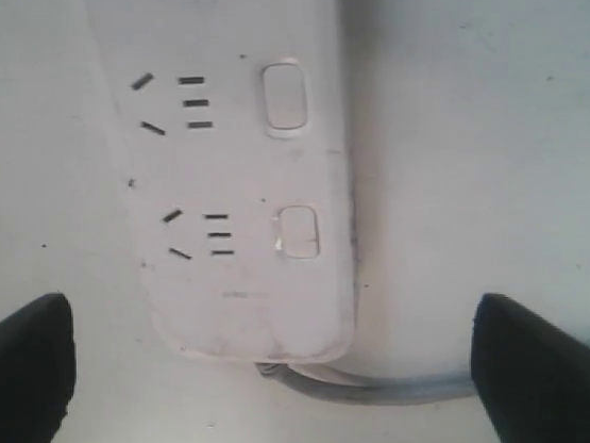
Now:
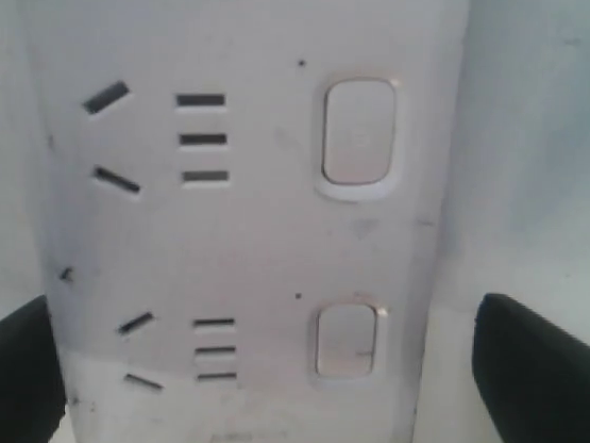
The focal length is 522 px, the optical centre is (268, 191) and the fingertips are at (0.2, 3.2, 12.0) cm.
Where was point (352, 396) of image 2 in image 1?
[308, 270]
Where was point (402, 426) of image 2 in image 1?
[345, 294]
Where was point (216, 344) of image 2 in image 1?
[219, 231]
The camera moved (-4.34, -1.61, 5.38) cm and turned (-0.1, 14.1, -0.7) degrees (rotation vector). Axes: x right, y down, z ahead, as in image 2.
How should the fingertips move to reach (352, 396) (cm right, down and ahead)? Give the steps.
In image 1: (308, 270)
Lens distortion: small
With the camera's turn undone = (308, 270) rotated by (0.1, -14.1, 0.7) degrees = (178, 270)
Parallax in x = 178 − 352 = -174 px
Pixels from centre = 178 − 268 = -90 px
Depth = (focal length × move right − pixels from centre × move ahead) ÷ parallax = (522 × (-4.34) − (-90) × 5.38) ÷ (-174) = (-2265.48 − (-484.2)) ÷ (-174) = -1781.28 ÷ (-174) = 10.2 cm
Right of the camera = (x − centre x) × depth ÷ focal length = (352 − 268) × 10.2 ÷ 522 = 1.6 cm
Down from the camera = (y − centre y) × depth ÷ focal length = (396 − 191) × 10.2 ÷ 522 = 4.0 cm
From the fingertips = (right, down, depth) − fingertips = (1.6, 4.0, 10.2) − (0.2, 3.2, 12.0) = (1.4, 0.8, -1.8) cm
Is that point where the fingertips would close? yes
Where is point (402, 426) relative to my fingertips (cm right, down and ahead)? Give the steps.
In image 1: (345, 294)
Lens distortion: small
With the camera's turn undone = (345, 294) rotated by (0.1, -14.1, 0.7) degrees = (215, 293)
Parallax in x = 215 − 402 = -187 px
Pixels from centre = 215 − 268 = -53 px
Depth = (focal length × move right − pixels from centre × move ahead) ÷ parallax = (522 × (-4.34) − (-53) × 5.38) ÷ (-187) = (-2265.48 − (-285.14)) ÷ (-187) = -1980.34 ÷ (-187) = 10.6 cm
Right of the camera = (x − centre x) × depth ÷ focal length = (402 − 268) × 10.6 ÷ 522 = 2.7 cm
Down from the camera = (y − centre y) × depth ÷ focal length = (426 − 191) × 10.6 ÷ 522 = 4.8 cm
From the fingertips = (right, down, depth) − fingertips = (2.7, 4.8, 10.6) − (0.2, 3.2, 12.0) = (2.5, 1.6, -1.4) cm
Is that point where the fingertips would close? maybe
